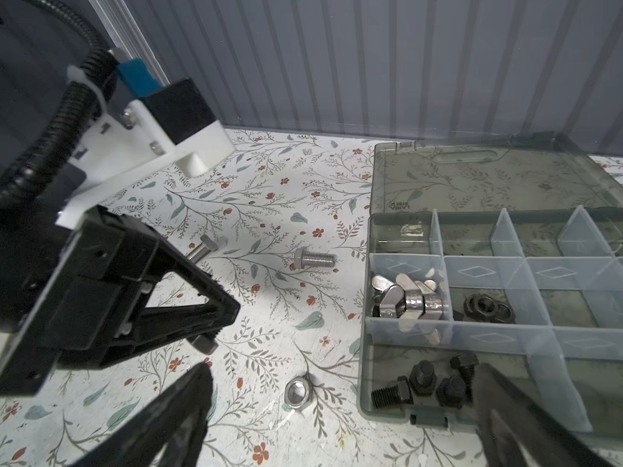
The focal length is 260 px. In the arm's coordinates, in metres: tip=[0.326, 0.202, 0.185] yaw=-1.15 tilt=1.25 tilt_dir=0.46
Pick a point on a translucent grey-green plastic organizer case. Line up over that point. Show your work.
Translucent grey-green plastic organizer case: pixel (612, 290)
Going straight down, the gripper lands at: (368, 448)
Gap right in the picture ≈ 0.227 m
Gap up in the picture ≈ 0.092 m
Picture right, in the arm's axes = (cos(yaw), sin(yaw)) = (cos(-1.15), sin(-1.15)) = (0.408, -0.913)
Picture up, in the arm's axes = (-sin(yaw), cos(yaw)) = (0.913, 0.408)
Move = gap right · picture right + gap up · picture up = 0.227 · (0.408, -0.913) + 0.092 · (0.913, 0.408) = (0.177, -0.170) m
Goal = tip + move = (0.326, 0.202) + (0.177, -0.170) = (0.503, 0.032) m
Length of the move = √(0.177² + (-0.170)²) = 0.245 m
Already lined up (within 0.02 m)? 0.245 ≥ 0.02, so no
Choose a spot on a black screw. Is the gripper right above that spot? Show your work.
Black screw: pixel (423, 378)
Going straight down, the gripper lands at: (368, 448)
Gap right in the picture ≈ 0.050 m
Gap up in the picture ≈ 0.039 m
Picture right, in the arm's axes = (cos(yaw), sin(yaw)) = (cos(-1.15), sin(-1.15)) = (0.408, -0.913)
Picture up, in the arm's axes = (-sin(yaw), cos(yaw)) = (0.913, 0.408)
Move = gap right · picture right + gap up · picture up = 0.050 · (0.408, -0.913) + 0.039 · (0.913, 0.408) = (0.056, -0.030) m
Goal = tip + move = (0.326, 0.202) + (0.056, -0.030) = (0.382, 0.172) m
Length of the move = √(0.056² + (-0.030)²) = 0.064 m
Lined up (within 0.02 m)? 0.064 ≥ 0.02, so no
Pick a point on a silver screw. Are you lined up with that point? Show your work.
Silver screw: pixel (319, 260)
Going straight down, the gripper lands at: (368, 448)
Gap right in the picture ≈ -0.048 m
Gap up in the picture ≈ 0.177 m
Picture right, in the arm's axes = (cos(yaw), sin(yaw)) = (cos(-1.15), sin(-1.15)) = (0.408, -0.913)
Picture up, in the arm's axes = (-sin(yaw), cos(yaw)) = (0.913, 0.408)
Move = gap right · picture right + gap up · picture up = -0.048 · (0.408, -0.913) + 0.177 · (0.913, 0.408) = (0.142, 0.116) m
Goal = tip + move = (0.326, 0.202) + (0.142, 0.116) = (0.468, 0.318) m
Length of the move = √(0.142² + 0.116²) = 0.183 m
Lined up (within 0.02 m)? 0.183 ≥ 0.02, so no
